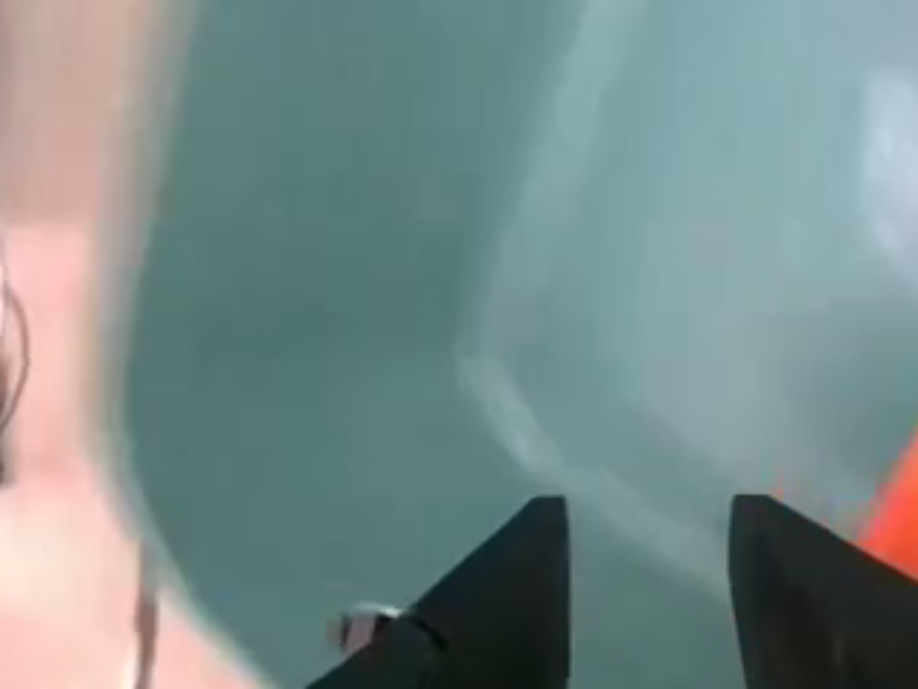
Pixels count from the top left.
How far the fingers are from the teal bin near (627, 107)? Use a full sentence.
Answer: Measured at the fingertips, my distance to the teal bin is 104 mm.
